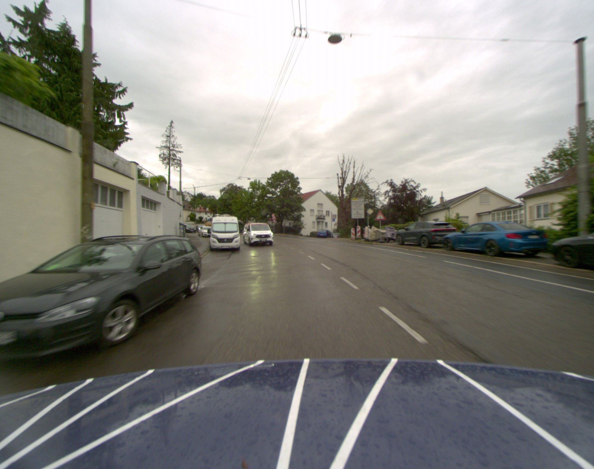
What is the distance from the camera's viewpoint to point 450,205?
3697cm

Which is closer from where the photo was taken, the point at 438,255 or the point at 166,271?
the point at 166,271

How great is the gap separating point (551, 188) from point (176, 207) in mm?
31279

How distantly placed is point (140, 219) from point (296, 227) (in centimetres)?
3861

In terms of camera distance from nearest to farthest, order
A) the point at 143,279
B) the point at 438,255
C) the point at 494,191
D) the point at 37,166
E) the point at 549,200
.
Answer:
the point at 143,279
the point at 37,166
the point at 438,255
the point at 549,200
the point at 494,191

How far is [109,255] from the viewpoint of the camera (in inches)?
185

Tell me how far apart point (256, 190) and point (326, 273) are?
52.7 metres

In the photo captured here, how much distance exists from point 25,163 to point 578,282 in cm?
1440

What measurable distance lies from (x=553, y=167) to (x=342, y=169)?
24.6m

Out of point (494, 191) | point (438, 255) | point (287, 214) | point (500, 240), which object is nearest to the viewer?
point (500, 240)

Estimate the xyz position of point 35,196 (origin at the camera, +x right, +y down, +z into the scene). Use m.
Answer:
(-6.63, -0.97, 6.87)

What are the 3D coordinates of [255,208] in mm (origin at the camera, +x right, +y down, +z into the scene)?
(-9477, -6199, 61154)

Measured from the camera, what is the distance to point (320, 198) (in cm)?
5864

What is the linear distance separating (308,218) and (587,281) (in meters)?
50.8

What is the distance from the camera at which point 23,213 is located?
258 inches

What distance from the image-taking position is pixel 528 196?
23.7 m

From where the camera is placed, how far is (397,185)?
43.2m

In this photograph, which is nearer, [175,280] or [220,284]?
[175,280]

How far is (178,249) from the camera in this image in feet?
20.2

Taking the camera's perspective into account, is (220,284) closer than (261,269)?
Yes

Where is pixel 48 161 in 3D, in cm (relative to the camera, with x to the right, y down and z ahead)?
(-673, -198, 731)

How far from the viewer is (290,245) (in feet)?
73.5

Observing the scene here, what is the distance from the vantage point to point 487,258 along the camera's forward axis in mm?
10660
